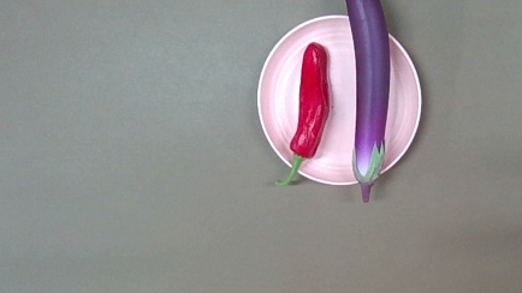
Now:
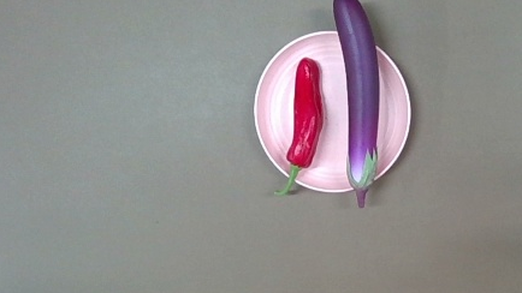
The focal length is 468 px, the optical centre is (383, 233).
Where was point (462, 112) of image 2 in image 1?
[474, 106]
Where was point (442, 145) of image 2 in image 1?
[451, 140]
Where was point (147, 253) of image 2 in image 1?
[141, 240]
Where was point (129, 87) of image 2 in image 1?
[126, 65]
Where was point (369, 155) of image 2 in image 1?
[377, 148]
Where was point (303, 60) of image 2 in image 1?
[311, 45]
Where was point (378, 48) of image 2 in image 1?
[390, 35]
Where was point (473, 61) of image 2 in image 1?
[488, 53]
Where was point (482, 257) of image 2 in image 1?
[488, 257]
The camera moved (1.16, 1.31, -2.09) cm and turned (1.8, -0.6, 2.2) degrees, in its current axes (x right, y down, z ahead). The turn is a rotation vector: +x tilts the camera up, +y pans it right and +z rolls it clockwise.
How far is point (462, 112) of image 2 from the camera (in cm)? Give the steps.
Same point in image 1: (474, 106)
Lens distortion: small
Corrected for the turn = (474, 106) rotated by (-1.8, 0.6, -2.2) degrees = (474, 118)
Disparity in x = 474 - 462 = 12 px
Pixels from centre = 474 - 383 = 91 px
Depth = (focal length * move right - pixels from centre * move ahead) / disparity = (468 * 1.16 - 91 * (-2.09)) / 12 = (542.88 - (-190.19)) / 12 = 733.07 / 12 = 61.1 cm
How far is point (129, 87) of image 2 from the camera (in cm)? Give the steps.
Same point in image 1: (126, 65)
Lens distortion: small
Corrected for the turn = (126, 65) rotated by (-1.8, 0.6, -2.2) degrees = (129, 92)
Disparity in y = 92 - 87 = 5 px, too small to triangulate
Depth ~ 61.2 cm
